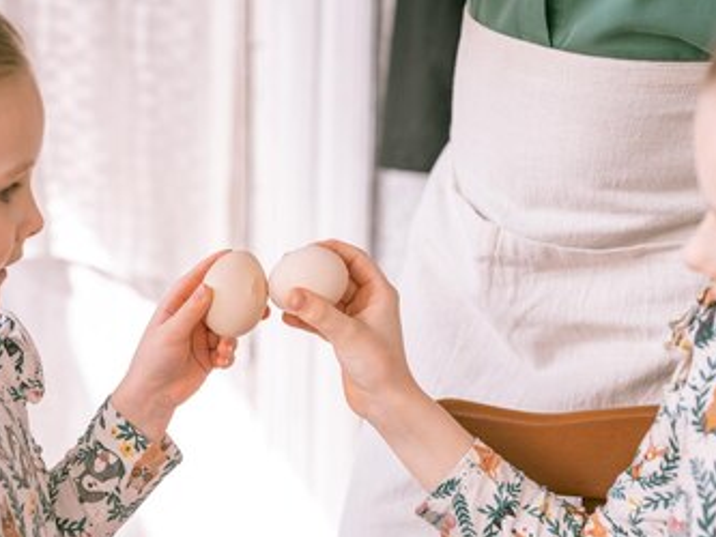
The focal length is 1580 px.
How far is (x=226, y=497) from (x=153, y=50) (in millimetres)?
766

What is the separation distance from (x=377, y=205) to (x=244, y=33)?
342 millimetres

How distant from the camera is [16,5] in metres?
2.35

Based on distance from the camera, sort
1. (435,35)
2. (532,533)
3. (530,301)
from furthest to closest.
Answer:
(435,35)
(530,301)
(532,533)

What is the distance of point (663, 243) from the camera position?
1.51m

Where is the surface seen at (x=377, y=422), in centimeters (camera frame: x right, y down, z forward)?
(2, 13, 133)

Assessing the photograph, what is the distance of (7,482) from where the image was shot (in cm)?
119

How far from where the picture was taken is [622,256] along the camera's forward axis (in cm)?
151

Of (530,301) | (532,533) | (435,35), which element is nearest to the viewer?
(532,533)

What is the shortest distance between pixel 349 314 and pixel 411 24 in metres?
0.97

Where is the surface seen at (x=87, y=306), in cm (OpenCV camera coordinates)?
(-44, 6, 252)

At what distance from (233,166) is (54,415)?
1.66 feet

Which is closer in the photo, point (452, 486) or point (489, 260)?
point (452, 486)

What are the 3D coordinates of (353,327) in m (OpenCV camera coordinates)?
(0.00, 0.05, 1.32)

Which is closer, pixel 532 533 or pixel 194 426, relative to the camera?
pixel 532 533

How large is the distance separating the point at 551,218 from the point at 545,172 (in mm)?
43

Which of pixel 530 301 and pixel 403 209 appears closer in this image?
pixel 530 301

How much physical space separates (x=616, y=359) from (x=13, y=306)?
127 centimetres

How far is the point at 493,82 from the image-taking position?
1542mm

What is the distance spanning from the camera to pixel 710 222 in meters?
1.05

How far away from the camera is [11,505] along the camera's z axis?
1.19m

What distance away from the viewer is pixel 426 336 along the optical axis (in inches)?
62.7

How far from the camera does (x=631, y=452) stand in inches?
52.4
